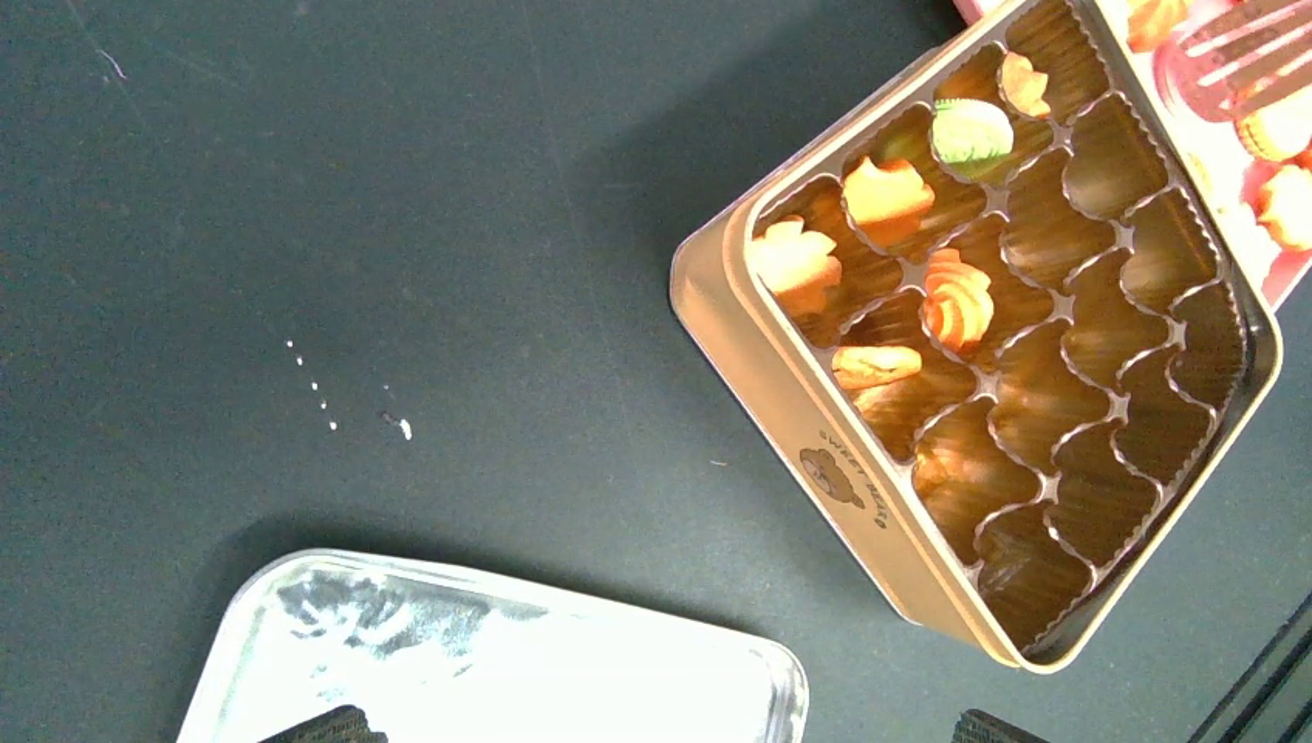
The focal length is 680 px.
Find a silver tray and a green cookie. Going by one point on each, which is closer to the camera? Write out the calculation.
Silver tray: pixel (475, 657), depth ≈ 20.3 cm
Green cookie: pixel (972, 135), depth ≈ 22.6 cm
Compare the depths: 20.3 < 22.6
Answer: silver tray
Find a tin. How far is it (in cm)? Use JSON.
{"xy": [1000, 475], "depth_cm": 22.7}
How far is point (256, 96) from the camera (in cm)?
19.4
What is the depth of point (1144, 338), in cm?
24.7
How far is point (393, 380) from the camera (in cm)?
20.3
